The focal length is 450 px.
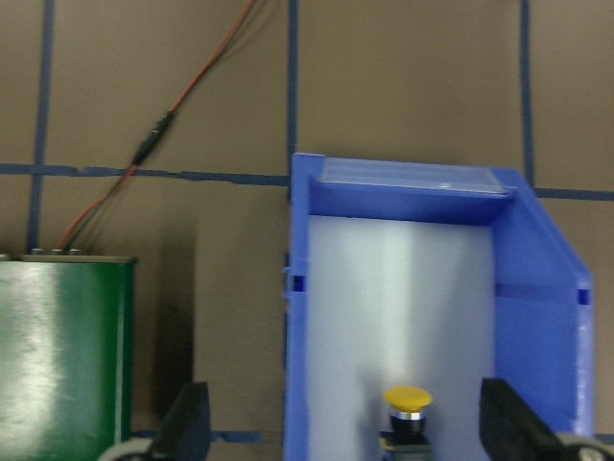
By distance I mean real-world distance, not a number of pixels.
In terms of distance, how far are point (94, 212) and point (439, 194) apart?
32.1cm

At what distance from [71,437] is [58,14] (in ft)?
1.29

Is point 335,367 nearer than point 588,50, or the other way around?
point 335,367

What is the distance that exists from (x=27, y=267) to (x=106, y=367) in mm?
102

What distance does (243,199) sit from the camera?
43.3 cm

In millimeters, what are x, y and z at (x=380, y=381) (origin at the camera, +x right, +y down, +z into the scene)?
(62, 132, 389)

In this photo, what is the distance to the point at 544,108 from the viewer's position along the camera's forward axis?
444 millimetres

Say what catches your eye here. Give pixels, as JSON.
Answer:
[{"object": "red wire", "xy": [191, 87]}]

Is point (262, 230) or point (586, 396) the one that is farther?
point (262, 230)

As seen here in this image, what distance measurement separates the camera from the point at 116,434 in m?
0.35

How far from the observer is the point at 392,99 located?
1.449ft

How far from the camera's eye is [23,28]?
0.44m

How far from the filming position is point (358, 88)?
0.44 meters

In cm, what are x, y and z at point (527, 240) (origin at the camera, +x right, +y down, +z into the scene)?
(17.7, 0.8, 36.2)

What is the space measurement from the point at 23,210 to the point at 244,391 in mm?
274

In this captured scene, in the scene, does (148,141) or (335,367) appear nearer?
(335,367)

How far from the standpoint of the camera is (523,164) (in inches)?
17.32

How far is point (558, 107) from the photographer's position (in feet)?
1.46
